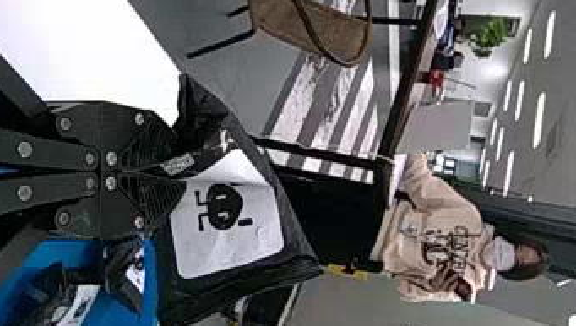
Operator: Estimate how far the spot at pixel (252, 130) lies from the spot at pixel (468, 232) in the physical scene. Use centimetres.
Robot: 133.3 centimetres
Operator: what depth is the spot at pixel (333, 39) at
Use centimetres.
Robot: 144.7 centimetres
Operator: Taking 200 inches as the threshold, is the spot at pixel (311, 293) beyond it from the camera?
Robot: no
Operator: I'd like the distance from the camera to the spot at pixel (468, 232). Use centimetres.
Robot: 156.8 centimetres
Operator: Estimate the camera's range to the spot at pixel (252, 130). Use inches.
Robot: 89.7 inches
